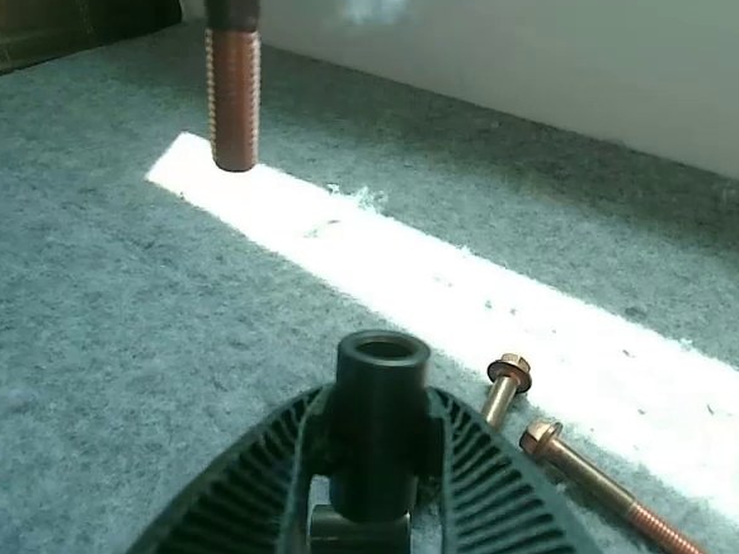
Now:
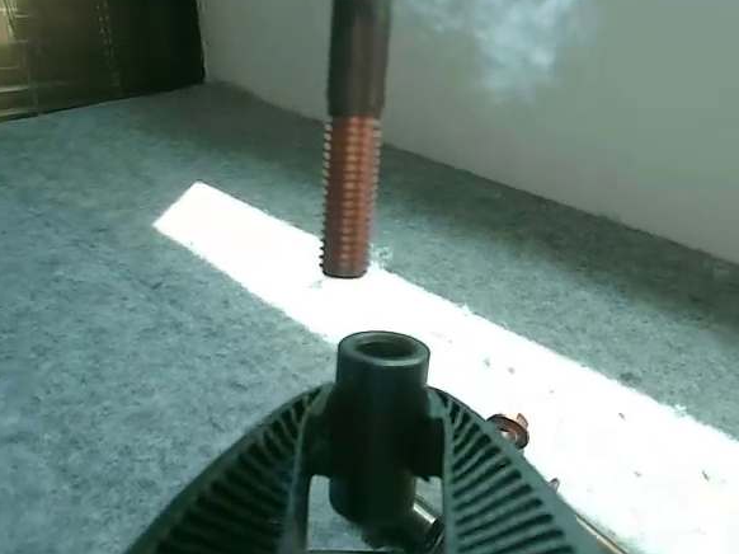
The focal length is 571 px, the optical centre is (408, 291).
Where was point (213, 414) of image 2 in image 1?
[216, 374]
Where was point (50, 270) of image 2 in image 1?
[41, 235]
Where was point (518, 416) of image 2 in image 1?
[520, 360]
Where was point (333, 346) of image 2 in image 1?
[331, 297]
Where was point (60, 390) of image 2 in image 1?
[61, 358]
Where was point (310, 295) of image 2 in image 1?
[307, 245]
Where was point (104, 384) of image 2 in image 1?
[104, 349]
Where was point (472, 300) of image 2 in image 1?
[472, 240]
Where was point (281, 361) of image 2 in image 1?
[279, 316]
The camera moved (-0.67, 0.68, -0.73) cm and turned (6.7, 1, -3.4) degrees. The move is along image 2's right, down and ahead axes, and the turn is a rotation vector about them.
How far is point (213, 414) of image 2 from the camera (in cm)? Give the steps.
Match in image 1: (216, 374)
Lens distortion: small
Without the rotation = (216, 374) rotated by (-6.7, -1, 3.4) degrees = (193, 432)
Disparity in x = 193 - 213 = -20 px
Pixels from centre = 193 - 408 = -215 px
Depth = (focal length · move right - pixels from centre · move ahead) / disparity = (571 · (-0.67) - (-215) · (-0.73)) / (-20) = (-382.57 - 156.95) / (-20) = -539.52 / (-20) = 27.0 cm
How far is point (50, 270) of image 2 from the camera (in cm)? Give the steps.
Match in image 1: (41, 235)
Lens distortion: small
Without the rotation = (41, 235) rotated by (-6.7, -1, 3.4) degrees = (31, 280)
Disparity in x = 31 - 50 = -19 px
Pixels from centre = 31 - 408 = -377 px
Depth = (focal length · move right - pixels from centre · move ahead) / disparity = (571 · (-0.67) - (-377) · (-0.73)) / (-19) = (-382.57 - 275.21) / (-19) = -657.78 / (-19) = 34.6 cm
